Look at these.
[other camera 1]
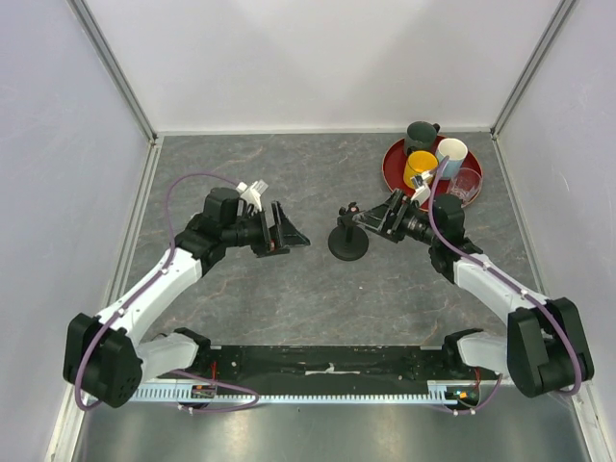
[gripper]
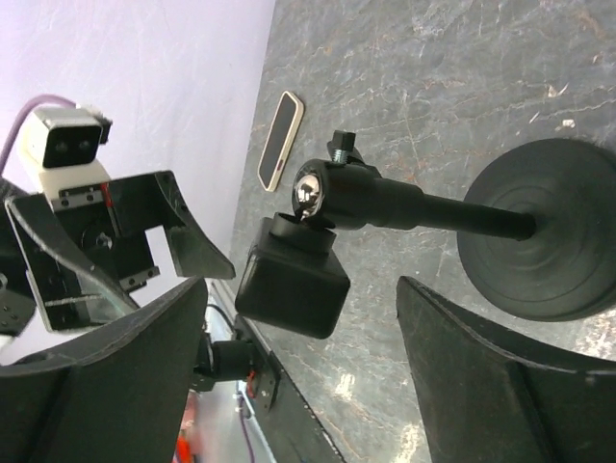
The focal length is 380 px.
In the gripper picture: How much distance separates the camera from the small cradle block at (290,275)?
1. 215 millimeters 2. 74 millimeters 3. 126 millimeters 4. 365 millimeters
3
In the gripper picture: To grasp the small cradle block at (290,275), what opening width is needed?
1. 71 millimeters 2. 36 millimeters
2
